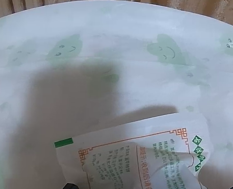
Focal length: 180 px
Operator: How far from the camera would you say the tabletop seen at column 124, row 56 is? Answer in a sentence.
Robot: It's about 7.1 inches away.
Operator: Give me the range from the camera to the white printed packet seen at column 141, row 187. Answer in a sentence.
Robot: The depth is 3.4 inches.
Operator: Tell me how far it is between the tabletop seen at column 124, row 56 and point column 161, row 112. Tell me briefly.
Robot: About 3.0 inches.
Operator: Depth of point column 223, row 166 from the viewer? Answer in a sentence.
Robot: It's roughly 4.1 inches from the lens.
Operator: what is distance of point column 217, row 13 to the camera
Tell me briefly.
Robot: Roughly 22.4 inches.
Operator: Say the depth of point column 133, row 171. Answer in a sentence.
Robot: Its depth is about 3.7 inches.
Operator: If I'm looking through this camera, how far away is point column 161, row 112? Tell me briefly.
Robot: Close to 5.3 inches.
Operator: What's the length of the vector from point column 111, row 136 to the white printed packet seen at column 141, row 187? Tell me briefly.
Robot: Approximately 1.5 inches.
